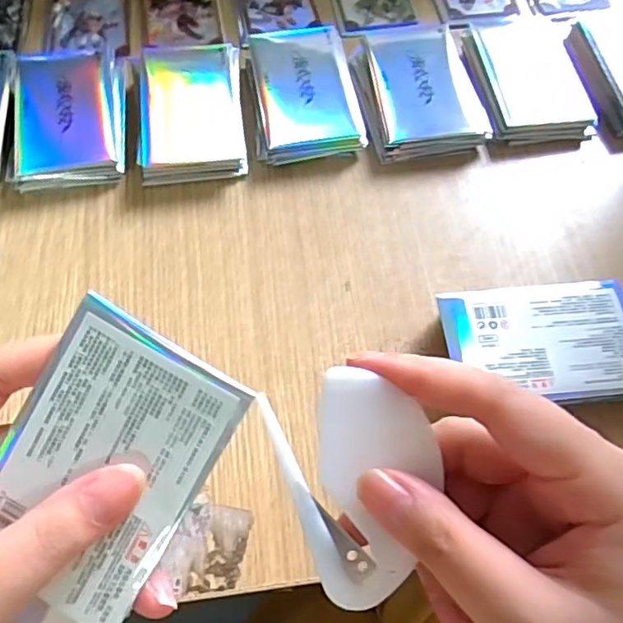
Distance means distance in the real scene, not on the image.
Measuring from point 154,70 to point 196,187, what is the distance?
8.6 centimetres

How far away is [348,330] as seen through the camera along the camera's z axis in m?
0.30

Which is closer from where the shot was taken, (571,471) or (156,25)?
(571,471)

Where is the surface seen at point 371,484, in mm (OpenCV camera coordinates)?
(17, 50, 161)

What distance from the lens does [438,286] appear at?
314 millimetres

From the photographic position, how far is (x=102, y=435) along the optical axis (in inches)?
6.46

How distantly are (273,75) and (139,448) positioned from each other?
0.905ft

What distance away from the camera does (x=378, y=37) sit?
37.7 centimetres

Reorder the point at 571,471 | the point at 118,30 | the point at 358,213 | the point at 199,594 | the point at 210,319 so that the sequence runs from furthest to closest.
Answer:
1. the point at 118,30
2. the point at 358,213
3. the point at 210,319
4. the point at 199,594
5. the point at 571,471

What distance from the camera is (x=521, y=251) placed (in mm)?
325

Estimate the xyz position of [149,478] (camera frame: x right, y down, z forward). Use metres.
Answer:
(-0.047, 0.048, 0.162)

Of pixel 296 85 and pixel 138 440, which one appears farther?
pixel 296 85

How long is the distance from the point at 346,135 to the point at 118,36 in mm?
191

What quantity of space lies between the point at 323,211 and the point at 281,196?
2.8cm

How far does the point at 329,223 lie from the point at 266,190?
45 millimetres

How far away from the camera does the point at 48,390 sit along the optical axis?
16.6cm

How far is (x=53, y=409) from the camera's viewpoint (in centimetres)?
16.5

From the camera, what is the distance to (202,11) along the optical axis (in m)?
0.42

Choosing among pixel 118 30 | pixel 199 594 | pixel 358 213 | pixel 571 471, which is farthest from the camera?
pixel 118 30

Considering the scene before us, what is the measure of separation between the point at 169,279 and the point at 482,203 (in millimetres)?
192

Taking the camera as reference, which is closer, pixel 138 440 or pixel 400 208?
pixel 138 440

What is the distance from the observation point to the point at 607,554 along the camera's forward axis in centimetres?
14.3

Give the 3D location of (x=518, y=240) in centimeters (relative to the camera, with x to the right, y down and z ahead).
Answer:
(12.1, -4.2, 32.8)
